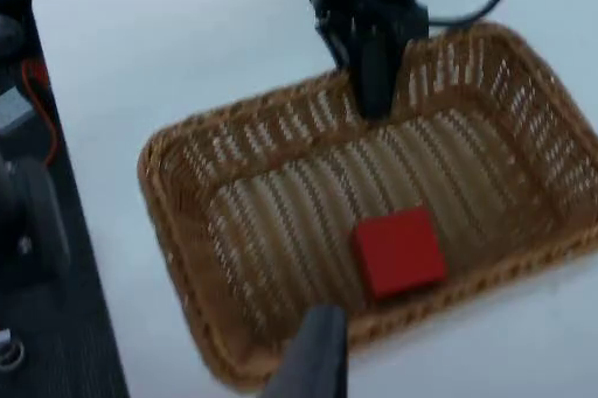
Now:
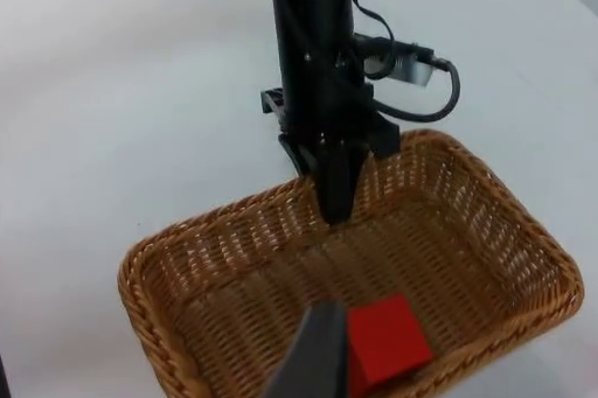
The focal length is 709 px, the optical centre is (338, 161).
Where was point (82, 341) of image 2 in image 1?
[207, 390]
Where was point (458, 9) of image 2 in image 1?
[583, 31]
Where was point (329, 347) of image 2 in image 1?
on the gripper
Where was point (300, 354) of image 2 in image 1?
on the gripper
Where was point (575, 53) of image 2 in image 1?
out of view
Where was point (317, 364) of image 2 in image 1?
on the gripper
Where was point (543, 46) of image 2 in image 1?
out of view
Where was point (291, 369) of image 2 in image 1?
on the gripper
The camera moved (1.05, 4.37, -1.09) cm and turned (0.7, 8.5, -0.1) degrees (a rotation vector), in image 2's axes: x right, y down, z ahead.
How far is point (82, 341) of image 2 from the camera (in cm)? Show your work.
Match in image 1: (207, 390)
Lens distortion: small
With the camera's turn undone = (207, 390) rotated by (-0.7, -8.5, 0.1) degrees = (93, 409)
Disparity in y = 409 − 341 = 68 px
Pixels from centre = 409 − 161 = 248 px
Depth = (focal length × move down − pixels from centre × move ahead) / disparity = (709 × 4.37 − 248 × (-1.09)) / 68 = (3098.33 − (-270.32)) / 68 = 3368.65 / 68 = 49.5 cm
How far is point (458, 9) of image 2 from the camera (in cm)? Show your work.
Match in image 1: (583, 31)
Lens distortion: small
With the camera's turn undone = (583, 31) rotated by (-0.7, -8.5, 0.1) degrees = (470, 45)
Disparity in y = 45 − 9 = 36 px
Pixels from centre = 45 − 161 = -116 px
Depth = (focal length × move down − pixels from centre × move ahead) / disparity = (709 × 4.37 − (-116) × (-1.09)) / 36 = (3098.33 − 126.44) / 36 = 2971.89 / 36 = 82.6 cm
